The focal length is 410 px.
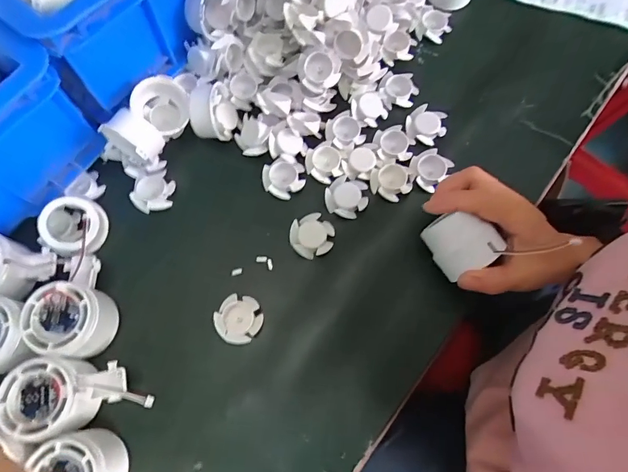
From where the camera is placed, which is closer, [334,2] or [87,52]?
[87,52]

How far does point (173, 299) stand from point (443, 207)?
25.2 centimetres

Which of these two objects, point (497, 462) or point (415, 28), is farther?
point (415, 28)

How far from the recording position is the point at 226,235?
398 mm

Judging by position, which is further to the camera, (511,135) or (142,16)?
(511,135)

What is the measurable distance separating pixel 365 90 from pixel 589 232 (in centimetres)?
25.6

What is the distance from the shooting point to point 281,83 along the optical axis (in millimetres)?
427

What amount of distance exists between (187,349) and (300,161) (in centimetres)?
20.8

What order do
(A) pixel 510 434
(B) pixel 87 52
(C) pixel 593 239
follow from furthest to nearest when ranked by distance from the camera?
(A) pixel 510 434, (C) pixel 593 239, (B) pixel 87 52

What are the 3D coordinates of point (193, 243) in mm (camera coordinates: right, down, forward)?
(-115, 7, 393)

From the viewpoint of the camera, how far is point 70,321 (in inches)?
12.91

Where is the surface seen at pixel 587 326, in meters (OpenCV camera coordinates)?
(0.180, 0.059, 0.272)

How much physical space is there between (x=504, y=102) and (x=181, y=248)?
0.373 m

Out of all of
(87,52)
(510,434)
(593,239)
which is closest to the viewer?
(87,52)

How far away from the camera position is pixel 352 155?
0.412 meters

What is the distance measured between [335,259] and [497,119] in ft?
0.770

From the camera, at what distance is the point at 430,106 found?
17.04 inches

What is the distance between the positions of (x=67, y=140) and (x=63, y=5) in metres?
0.118

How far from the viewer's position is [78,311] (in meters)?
0.328

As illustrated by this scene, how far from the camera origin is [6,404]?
304mm

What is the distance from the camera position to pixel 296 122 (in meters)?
0.406

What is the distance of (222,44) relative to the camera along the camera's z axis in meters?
0.411

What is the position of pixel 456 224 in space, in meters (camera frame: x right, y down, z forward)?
(0.115, -0.009, 0.333)
